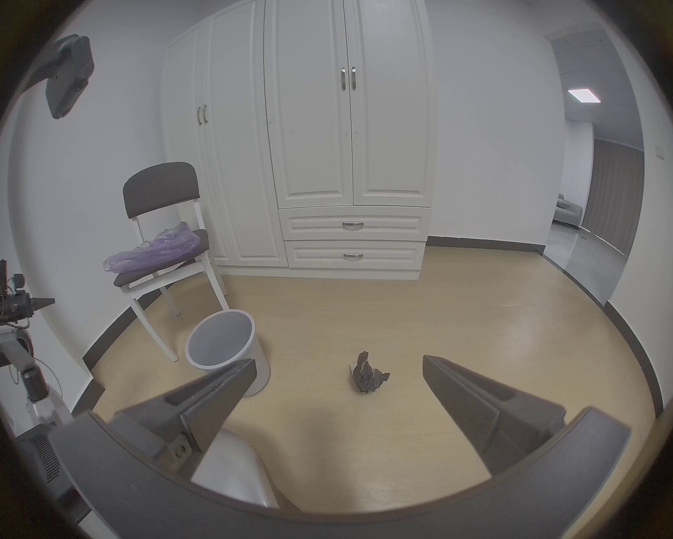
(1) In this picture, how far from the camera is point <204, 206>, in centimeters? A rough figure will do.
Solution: Close to 95 centimeters.
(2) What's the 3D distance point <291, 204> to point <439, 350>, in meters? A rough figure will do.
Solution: 0.96 meters or so.
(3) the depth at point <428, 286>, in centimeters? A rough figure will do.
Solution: Point <428, 286> sits about 101 centimeters away.
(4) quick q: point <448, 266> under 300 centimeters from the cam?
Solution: Yes.
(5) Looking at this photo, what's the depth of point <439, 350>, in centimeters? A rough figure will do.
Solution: Depth: 64 centimeters.
